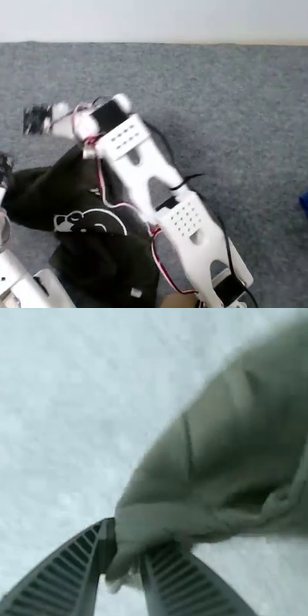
**Question:** Distance of pixel [265, 610] from the lens?
(a) 14.7 centimetres
(b) 29.6 centimetres
(c) 20.9 centimetres
**Answer:** c

**Question:** What's the range from the camera to pixel [170, 338]?
(a) 39.6 centimetres
(b) 25.6 centimetres
**Answer:** b

**Question:** Give me the depth of pixel [213, 357].
(a) 23.8 centimetres
(b) 132.0 centimetres
(c) 42.2 centimetres
(d) 74.6 centimetres
**Answer:** a

**Question:** Pixel [292, 559] — depth?
(a) 39.2 centimetres
(b) 20.4 centimetres
**Answer:** b

